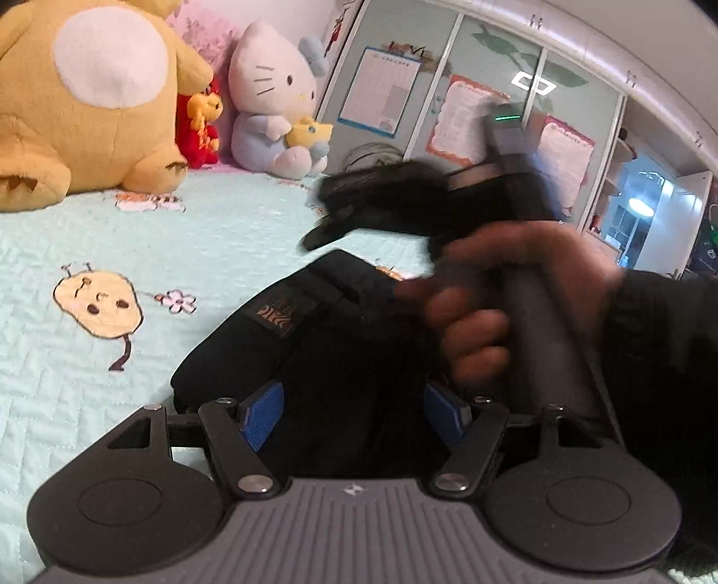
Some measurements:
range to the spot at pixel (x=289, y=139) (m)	0.977
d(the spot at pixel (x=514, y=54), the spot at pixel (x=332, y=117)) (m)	1.386
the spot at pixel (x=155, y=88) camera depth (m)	0.359
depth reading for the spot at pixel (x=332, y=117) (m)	2.036
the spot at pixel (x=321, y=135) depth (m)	1.029
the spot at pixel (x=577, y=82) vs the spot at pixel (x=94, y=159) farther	spot at pixel (x=577, y=82)
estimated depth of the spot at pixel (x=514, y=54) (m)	1.604
